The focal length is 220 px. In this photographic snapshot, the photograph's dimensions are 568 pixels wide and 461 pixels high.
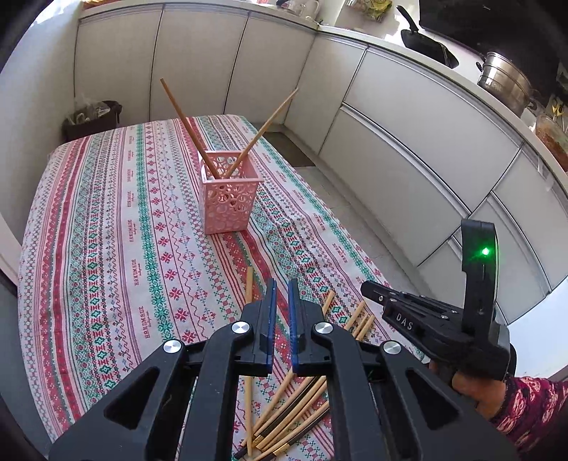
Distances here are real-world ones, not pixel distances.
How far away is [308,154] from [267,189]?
0.844 m

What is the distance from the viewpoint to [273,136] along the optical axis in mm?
1249

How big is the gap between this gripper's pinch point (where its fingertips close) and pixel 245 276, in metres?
0.164

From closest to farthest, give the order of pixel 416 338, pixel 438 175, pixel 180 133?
pixel 416 338, pixel 180 133, pixel 438 175

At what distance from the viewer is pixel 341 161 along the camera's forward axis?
962mm

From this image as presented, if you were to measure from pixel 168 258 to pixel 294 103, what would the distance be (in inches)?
46.57

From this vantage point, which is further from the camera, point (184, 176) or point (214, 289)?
point (184, 176)

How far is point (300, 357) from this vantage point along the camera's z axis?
0.067 m

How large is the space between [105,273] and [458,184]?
0.897 meters

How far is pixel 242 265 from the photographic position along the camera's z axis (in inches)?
11.57

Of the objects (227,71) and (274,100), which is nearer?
(227,71)

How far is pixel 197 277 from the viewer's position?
0.261m

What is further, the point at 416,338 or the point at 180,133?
the point at 180,133

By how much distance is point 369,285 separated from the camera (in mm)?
224

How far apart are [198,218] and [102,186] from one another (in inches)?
8.29

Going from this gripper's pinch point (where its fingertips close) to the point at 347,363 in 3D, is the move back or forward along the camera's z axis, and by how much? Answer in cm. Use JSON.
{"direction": "back", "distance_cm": 7.1}

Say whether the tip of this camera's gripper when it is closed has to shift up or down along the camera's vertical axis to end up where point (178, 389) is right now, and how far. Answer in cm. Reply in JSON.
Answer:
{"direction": "down", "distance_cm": 1.8}

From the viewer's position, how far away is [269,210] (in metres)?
0.379

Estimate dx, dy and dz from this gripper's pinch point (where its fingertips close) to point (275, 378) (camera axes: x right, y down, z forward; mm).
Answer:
(-10, 129, 75)

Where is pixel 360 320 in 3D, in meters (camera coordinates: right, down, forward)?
(0.109, 0.127, 0.285)

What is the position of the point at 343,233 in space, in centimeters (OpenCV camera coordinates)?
(11.0, 0.2, 39.5)

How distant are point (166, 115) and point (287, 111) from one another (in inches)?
27.56

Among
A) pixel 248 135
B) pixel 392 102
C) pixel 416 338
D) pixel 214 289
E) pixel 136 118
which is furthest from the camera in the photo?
pixel 136 118

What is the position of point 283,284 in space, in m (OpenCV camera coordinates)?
(-0.002, 0.071, 0.291)

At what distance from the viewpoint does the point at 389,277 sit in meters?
0.791

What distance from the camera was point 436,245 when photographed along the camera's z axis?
0.653m

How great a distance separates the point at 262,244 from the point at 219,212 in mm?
82
